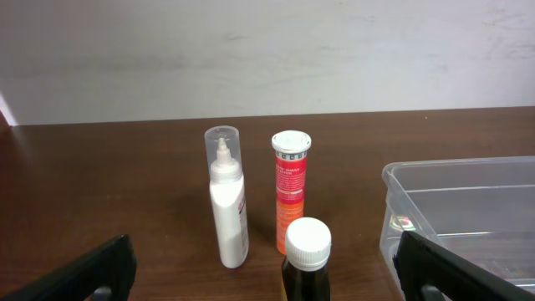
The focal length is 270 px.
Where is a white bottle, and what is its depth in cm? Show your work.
Location: (221, 136)
Endpoints: (211, 198), (244, 195)
Size in the image = sqrt((244 - 211)^2 + (198 - 195)^2) = 33 px
Physical size: about 3.0 cm
Distance from the camera = focal length * physical size / size in the image = 270 * 3.0 / 33 = 24.5 cm
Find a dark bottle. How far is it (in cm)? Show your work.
Location: (305, 278)
Endpoints: (285, 259), (327, 259)
Size in the image = 327 - 285 = 42 px
Physical size: about 2.7 cm
Distance from the camera = focal length * physical size / size in the image = 270 * 2.7 / 42 = 17.4 cm
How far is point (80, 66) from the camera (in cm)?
55.9
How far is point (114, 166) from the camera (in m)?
0.461
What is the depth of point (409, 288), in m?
0.087
